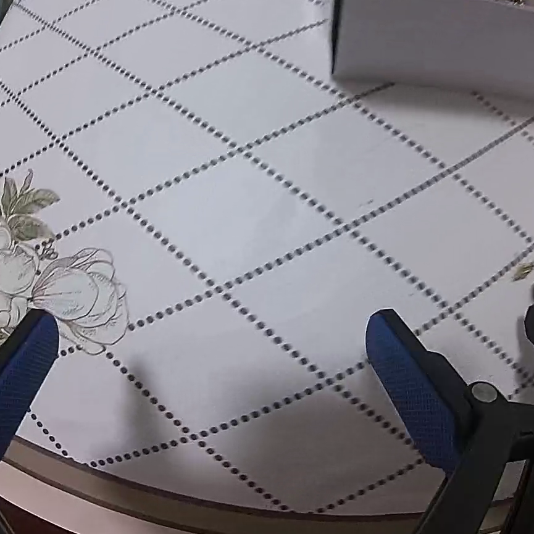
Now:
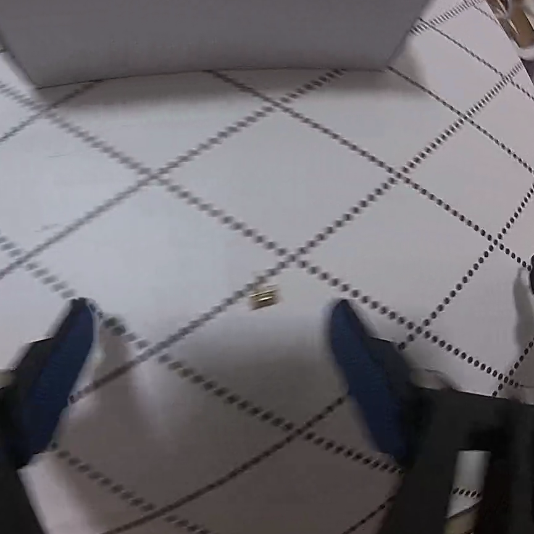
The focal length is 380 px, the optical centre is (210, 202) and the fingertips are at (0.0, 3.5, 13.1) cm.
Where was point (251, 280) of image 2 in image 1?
[513, 259]
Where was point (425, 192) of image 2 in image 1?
out of view
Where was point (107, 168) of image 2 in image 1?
[414, 159]
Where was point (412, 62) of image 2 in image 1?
out of view
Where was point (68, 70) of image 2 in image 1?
[381, 71]
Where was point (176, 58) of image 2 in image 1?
[457, 78]
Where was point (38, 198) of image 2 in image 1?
[359, 176]
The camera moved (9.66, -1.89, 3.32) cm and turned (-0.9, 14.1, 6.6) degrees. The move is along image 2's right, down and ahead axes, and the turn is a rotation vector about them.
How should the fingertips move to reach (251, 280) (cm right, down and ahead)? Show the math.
Same point in image 1: (513, 259)
Lens distortion: too large to triangulate
Depth ~ 14.0 cm
Right of the camera ~ 1.6 cm
Down from the camera ~ 3.0 cm
Offset = (right, down, depth) - fingertips = (1.6, 3.0, 14.0) - (0.0, 3.5, 13.1) = (1.6, -0.5, 0.9) cm
Between the fingers? maybe
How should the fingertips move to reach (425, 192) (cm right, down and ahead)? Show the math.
Same point in image 1: out of view, so can't triangulate
Depth ~ 15.3 cm
Right of the camera ~ 9.8 cm
Down from the camera ~ -0.4 cm
Offset = (right, down, depth) - fingertips = (9.8, -0.4, 15.3) - (0.0, 3.5, 13.1) = (9.8, -3.9, 2.2) cm
Between the fingers? no
